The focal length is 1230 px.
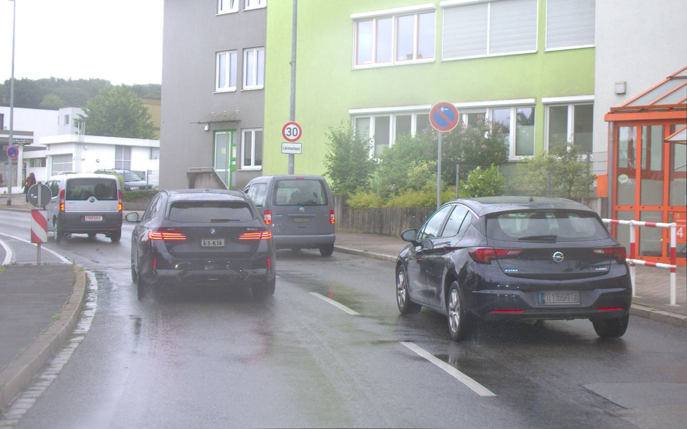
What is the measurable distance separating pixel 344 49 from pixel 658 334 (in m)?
31.4

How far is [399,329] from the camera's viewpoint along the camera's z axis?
1341 centimetres

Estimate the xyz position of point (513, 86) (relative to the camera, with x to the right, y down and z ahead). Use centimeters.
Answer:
(520, -370, 3696)

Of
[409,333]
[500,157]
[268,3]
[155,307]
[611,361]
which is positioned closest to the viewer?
[611,361]

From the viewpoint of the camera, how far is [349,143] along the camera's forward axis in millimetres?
38888

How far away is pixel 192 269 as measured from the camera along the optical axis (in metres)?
15.7

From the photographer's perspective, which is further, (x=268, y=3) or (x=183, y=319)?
(x=268, y=3)

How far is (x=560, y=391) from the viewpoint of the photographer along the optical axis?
9.35m

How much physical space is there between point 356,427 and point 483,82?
101 ft

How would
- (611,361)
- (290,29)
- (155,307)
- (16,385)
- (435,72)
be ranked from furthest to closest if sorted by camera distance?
(290,29), (435,72), (155,307), (611,361), (16,385)

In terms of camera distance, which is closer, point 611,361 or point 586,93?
point 611,361

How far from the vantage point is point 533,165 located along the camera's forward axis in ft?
111

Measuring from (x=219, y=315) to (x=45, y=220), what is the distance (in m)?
7.67

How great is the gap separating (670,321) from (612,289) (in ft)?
8.75

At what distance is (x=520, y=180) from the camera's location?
3353 centimetres

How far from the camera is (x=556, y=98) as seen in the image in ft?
117

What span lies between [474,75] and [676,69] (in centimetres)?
900

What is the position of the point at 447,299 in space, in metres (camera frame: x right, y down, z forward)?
(1.00, 0.83, 11.54)

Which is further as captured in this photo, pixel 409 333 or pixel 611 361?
pixel 409 333

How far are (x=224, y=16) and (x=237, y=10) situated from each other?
2.69 ft

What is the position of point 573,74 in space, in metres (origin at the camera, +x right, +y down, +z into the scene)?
(6.70, -3.91, 35.42)

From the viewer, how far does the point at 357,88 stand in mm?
41710

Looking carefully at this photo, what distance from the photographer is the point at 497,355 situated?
11371mm
